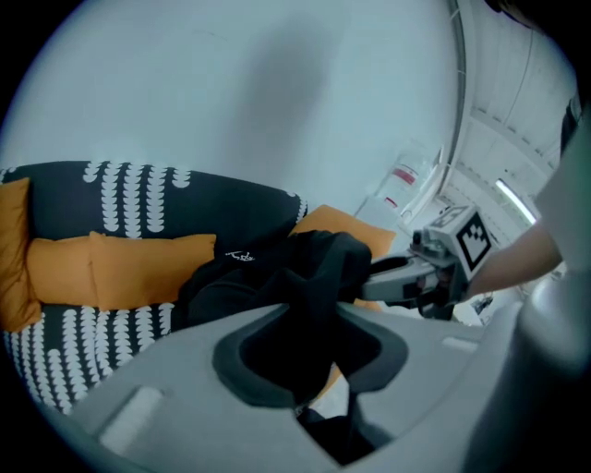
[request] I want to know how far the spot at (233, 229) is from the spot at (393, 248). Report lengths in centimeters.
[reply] 210.7 centimeters
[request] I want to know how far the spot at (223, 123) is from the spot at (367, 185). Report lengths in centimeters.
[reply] 92.6 centimeters
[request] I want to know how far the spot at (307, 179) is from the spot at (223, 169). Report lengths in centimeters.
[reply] 34.9 centimeters
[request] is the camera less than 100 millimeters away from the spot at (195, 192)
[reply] No
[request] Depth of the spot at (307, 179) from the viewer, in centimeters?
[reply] 59.8 centimeters
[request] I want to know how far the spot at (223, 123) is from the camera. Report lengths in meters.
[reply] 0.291 meters
